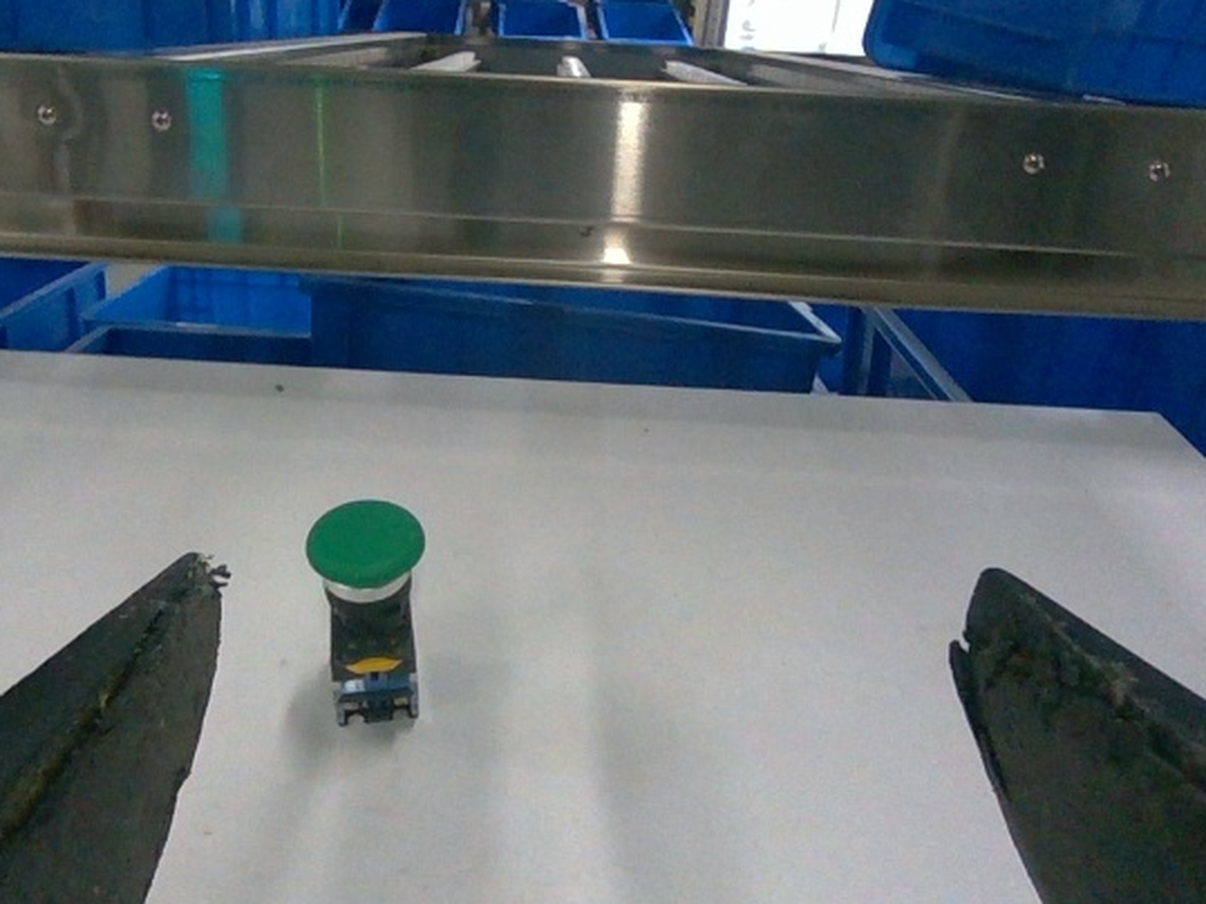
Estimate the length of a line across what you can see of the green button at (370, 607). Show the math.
Real size ≈ 7.8 cm
Endpoints: (360, 500), (381, 718)
Apparent size = √((381 − 360)² + (718 − 500)²) = 219 px
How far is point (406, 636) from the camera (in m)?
0.298
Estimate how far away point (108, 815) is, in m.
0.078
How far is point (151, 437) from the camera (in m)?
0.461
